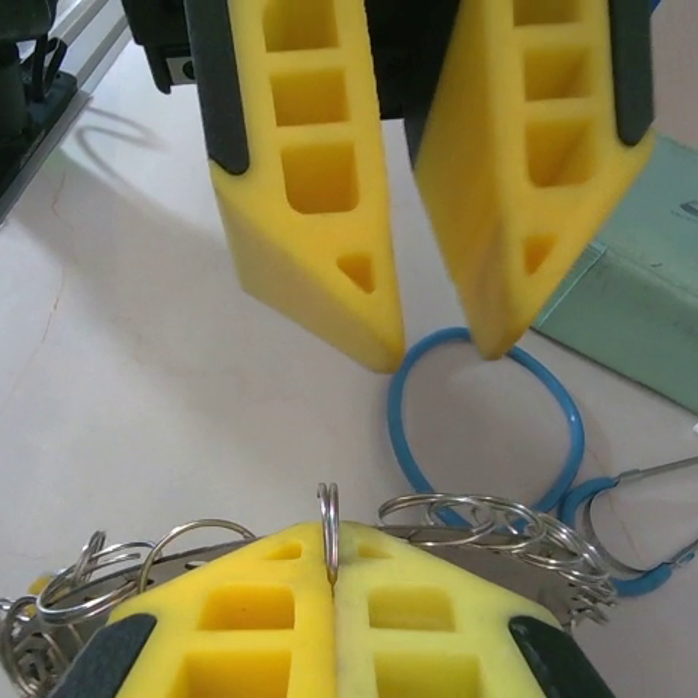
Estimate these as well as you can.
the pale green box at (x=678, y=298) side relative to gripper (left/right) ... right
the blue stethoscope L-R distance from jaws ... 0.143 m to the right
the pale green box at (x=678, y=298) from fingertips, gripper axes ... 0.230 m to the right / 0.067 m down / 0.284 m forward
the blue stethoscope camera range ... 0.345 m
